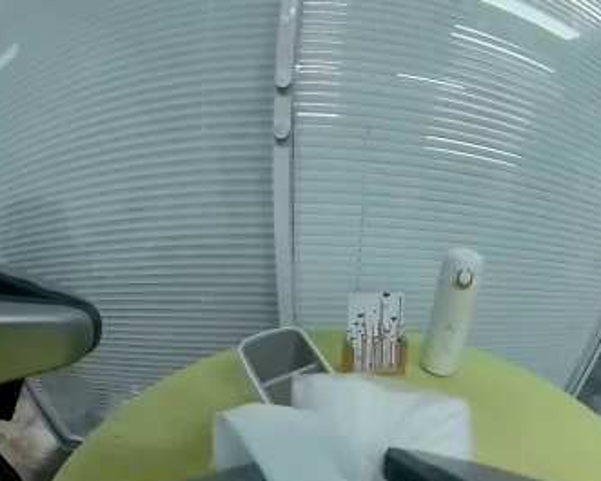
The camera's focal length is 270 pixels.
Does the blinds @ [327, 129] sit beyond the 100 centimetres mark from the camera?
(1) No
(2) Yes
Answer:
1
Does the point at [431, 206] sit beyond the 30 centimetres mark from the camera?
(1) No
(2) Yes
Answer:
2
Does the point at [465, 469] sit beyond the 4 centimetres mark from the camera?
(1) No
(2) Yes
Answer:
2
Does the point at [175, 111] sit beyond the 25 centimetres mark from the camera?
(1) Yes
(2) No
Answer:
1
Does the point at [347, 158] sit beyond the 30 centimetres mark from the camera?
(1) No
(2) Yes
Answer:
2
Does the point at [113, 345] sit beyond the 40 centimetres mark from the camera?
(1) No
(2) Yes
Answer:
2
